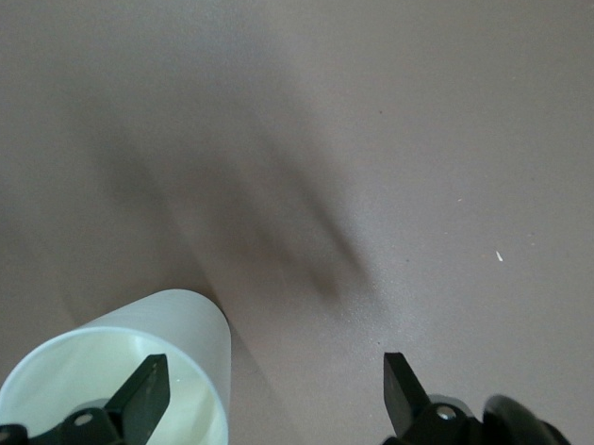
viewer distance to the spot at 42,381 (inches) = 5.1
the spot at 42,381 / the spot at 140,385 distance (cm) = 3.7
